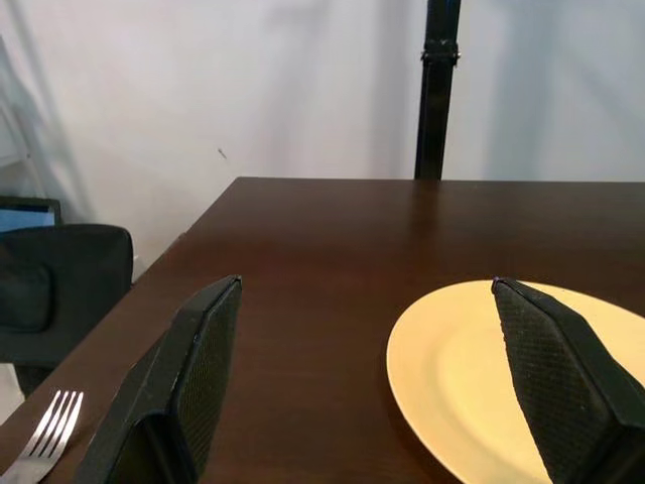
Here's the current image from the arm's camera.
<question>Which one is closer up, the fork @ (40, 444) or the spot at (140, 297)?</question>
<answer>the fork @ (40, 444)</answer>
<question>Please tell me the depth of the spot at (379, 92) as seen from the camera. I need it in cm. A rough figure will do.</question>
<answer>around 95 cm</answer>
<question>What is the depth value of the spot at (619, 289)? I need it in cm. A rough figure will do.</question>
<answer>around 35 cm</answer>
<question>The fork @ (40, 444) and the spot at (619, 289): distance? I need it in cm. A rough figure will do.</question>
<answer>around 43 cm</answer>
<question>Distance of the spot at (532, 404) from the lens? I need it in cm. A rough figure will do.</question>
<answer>around 9 cm</answer>
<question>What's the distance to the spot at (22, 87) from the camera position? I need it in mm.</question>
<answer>around 1058 mm</answer>
